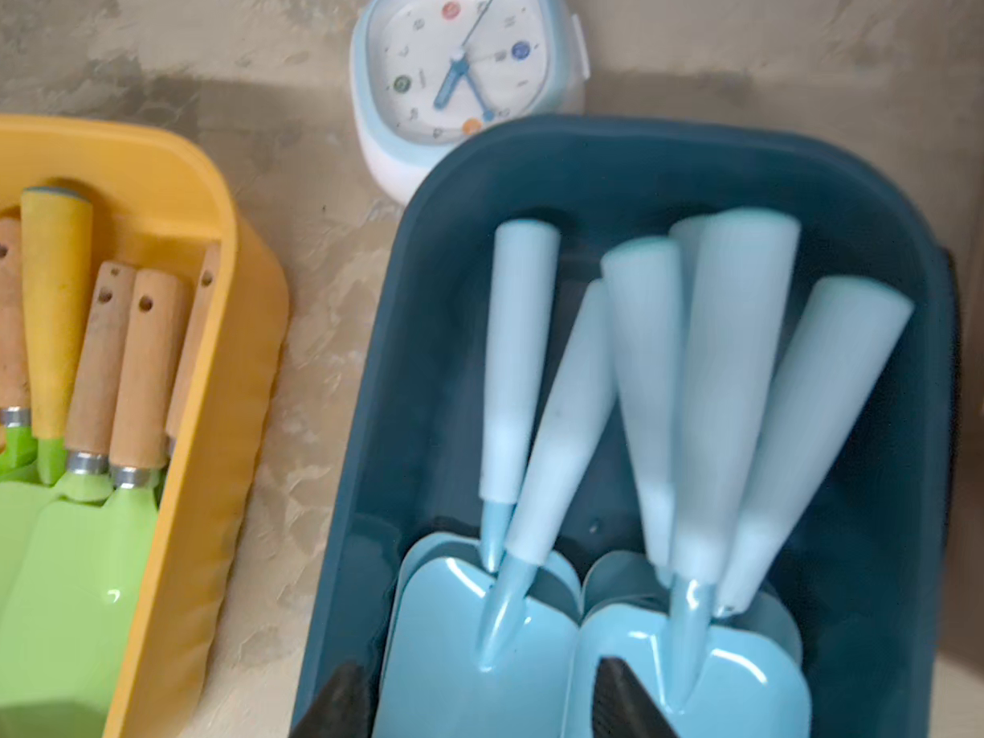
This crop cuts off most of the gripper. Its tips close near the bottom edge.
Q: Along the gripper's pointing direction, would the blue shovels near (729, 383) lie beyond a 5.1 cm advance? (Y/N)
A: Y.
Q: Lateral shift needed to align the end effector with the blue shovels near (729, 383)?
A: 2.9 in to the right.
